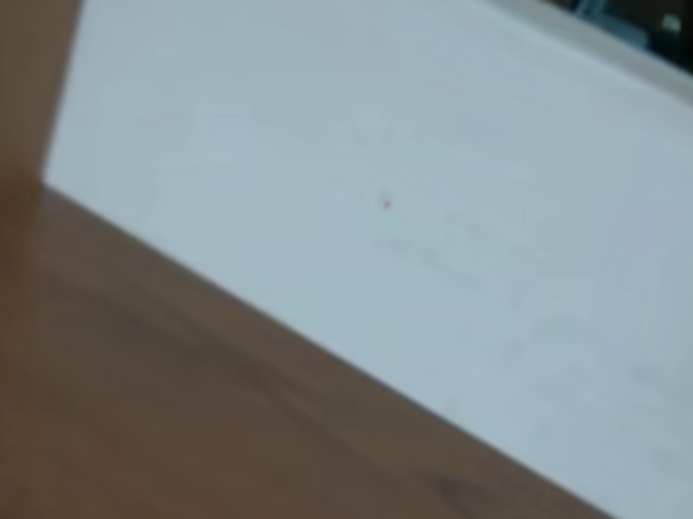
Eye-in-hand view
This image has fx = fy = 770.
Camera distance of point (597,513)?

~0.70 m

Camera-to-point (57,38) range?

~0.79 m

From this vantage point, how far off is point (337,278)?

~0.77 m

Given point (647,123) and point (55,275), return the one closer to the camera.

Point (647,123)

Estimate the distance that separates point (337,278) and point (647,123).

~0.32 m

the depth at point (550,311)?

~0.69 m

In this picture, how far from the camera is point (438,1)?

~0.67 m

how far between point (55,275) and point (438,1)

~0.42 m

